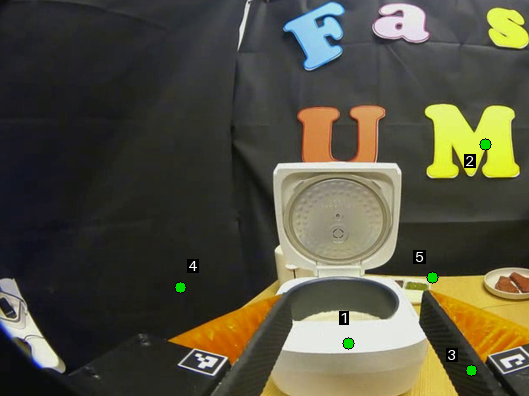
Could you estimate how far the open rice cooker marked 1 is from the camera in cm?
24.6 cm

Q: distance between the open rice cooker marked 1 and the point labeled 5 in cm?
58.4 cm

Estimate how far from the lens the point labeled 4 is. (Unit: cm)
85.6 cm

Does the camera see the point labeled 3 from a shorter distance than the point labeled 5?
yes

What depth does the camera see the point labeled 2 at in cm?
65.1 cm

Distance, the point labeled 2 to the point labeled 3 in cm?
91.8 cm

